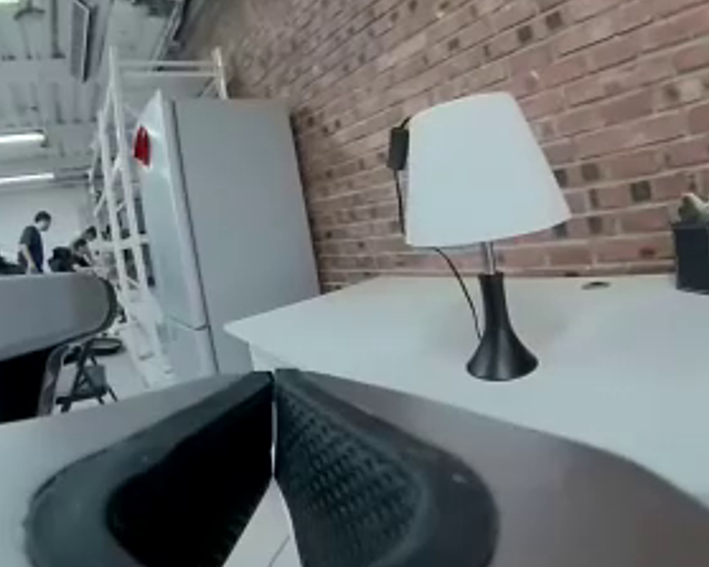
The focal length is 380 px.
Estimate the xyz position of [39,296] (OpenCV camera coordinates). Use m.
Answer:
(-0.118, 0.011, 0.119)

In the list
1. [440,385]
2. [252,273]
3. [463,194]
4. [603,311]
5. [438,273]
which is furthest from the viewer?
[252,273]

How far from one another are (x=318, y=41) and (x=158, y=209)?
2.986 feet

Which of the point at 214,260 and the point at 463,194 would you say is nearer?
the point at 463,194

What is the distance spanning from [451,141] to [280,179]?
1.098 metres

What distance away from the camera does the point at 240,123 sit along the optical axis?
1293mm

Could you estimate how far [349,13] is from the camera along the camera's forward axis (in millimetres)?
1129

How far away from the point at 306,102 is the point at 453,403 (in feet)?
4.329

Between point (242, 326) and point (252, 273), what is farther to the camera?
point (252, 273)

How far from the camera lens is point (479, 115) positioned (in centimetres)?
41.7

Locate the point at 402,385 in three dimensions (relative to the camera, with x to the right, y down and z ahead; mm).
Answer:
(72, 150, 588)

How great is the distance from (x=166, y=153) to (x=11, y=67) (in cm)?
307.8

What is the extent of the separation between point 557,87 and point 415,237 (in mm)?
614

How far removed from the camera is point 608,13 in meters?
0.636

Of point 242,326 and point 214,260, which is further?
point 214,260

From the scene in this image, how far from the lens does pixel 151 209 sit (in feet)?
4.573

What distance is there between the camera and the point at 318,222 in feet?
5.200

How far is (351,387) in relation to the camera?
10.7cm

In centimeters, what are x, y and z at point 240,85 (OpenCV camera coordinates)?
(-59.3, -105.0, 179.6)

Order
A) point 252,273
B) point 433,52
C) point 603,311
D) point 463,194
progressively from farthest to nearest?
point 252,273, point 433,52, point 603,311, point 463,194

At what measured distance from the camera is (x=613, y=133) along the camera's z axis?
73.2cm

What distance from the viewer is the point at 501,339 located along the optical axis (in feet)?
1.784

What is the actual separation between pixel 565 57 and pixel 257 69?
142.3 centimetres
